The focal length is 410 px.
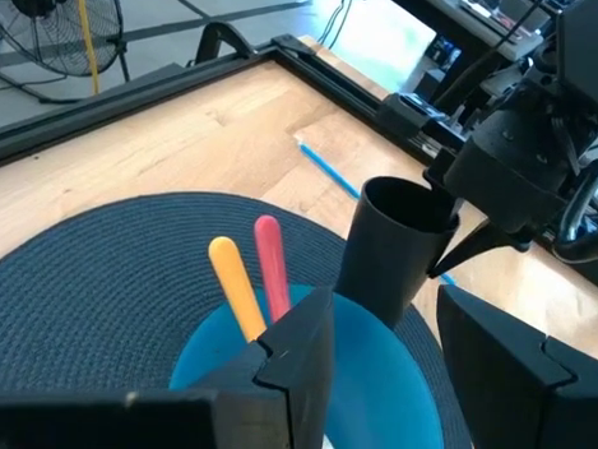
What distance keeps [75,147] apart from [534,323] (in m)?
0.541

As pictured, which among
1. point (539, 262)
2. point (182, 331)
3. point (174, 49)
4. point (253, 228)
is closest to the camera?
point (182, 331)

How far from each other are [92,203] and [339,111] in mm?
408

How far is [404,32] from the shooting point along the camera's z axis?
11.174ft

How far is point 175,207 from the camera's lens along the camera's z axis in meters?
0.389

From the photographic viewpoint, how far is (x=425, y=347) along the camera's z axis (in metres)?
0.388

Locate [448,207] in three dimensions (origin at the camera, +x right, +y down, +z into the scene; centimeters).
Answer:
(10.3, -1.2, 27.6)

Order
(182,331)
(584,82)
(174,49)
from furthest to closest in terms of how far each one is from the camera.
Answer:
(174,49)
(182,331)
(584,82)

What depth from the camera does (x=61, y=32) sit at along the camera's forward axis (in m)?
1.620

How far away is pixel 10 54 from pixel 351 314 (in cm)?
200.1

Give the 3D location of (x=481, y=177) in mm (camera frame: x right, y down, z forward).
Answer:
(91, -23, 198)

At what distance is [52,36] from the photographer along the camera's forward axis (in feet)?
5.349

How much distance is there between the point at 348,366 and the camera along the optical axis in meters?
0.303

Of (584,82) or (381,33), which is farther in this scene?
(381,33)

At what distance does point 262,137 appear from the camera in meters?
0.520

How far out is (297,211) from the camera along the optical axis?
456 millimetres

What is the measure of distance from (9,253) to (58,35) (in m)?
1.655

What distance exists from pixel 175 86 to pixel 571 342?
0.581 m

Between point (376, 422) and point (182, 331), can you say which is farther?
point (182, 331)

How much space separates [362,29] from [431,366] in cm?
347.1

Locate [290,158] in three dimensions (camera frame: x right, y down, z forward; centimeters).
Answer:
(-0.9, -8.1, 51.4)

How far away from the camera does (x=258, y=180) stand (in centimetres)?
46.3
